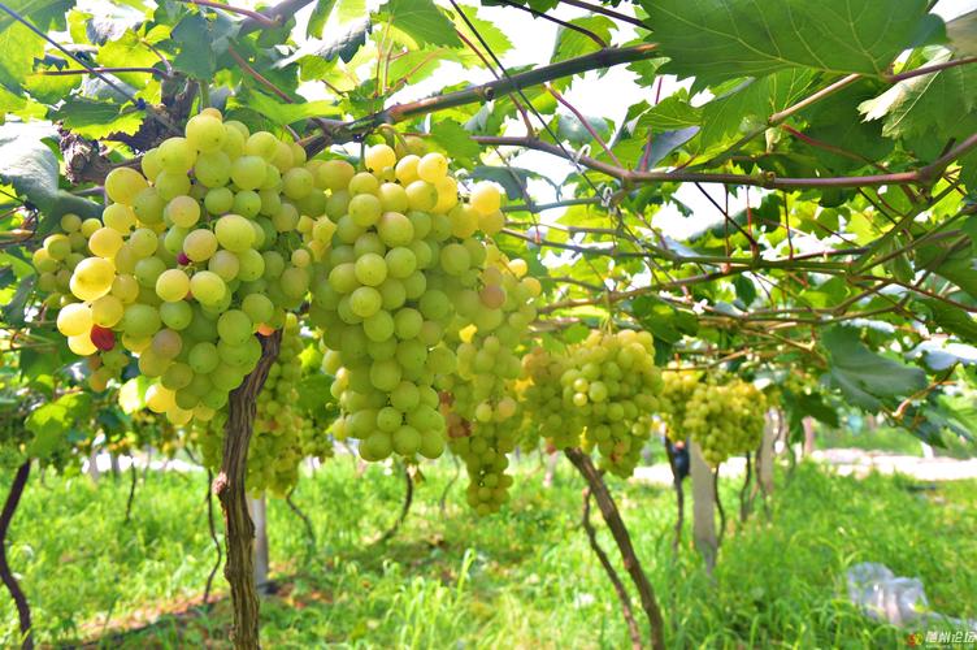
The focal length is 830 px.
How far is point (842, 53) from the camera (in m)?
0.606
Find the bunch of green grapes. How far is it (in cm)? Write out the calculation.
Pixel: (395, 294)
Opposite edges: (380, 458), (411, 143)
Size in the image = sqrt((411 - 380)^2 + (458 - 143)^2) = 317 px
Actual size ≈ 24.0 cm
Distance from the camera = focal length * actual size / size in the image = 830 * 24.0 / 317 = 62.8 cm
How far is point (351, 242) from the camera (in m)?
0.623
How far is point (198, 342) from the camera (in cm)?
58.4
